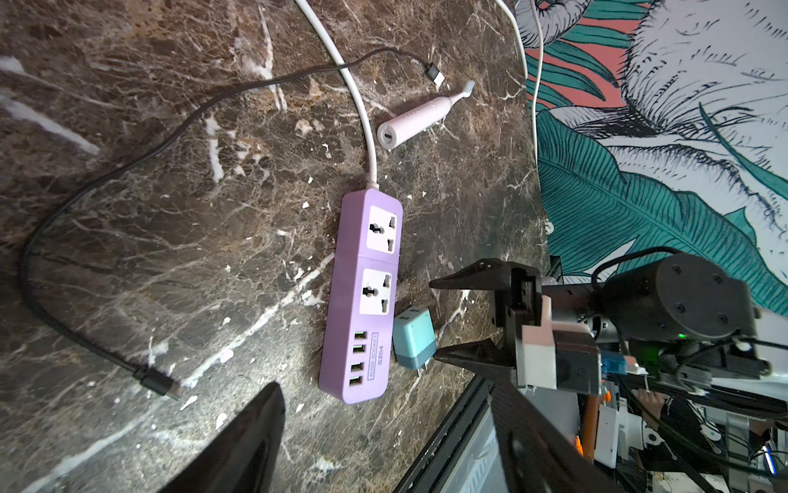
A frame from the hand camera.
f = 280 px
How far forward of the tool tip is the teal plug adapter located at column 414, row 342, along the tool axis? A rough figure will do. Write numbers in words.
Thirteen centimetres.
